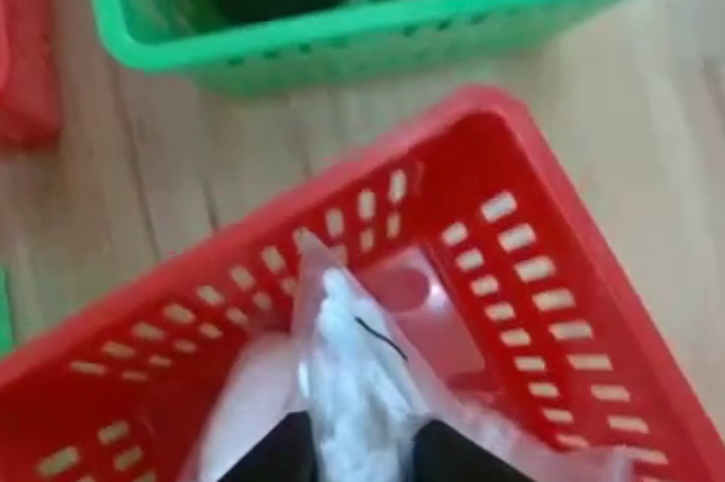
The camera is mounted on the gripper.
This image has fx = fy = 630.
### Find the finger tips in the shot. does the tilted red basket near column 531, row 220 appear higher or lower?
higher

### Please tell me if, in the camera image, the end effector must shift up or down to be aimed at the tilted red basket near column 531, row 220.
up

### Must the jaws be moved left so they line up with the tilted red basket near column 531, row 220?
no

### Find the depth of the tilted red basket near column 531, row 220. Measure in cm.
11.4cm

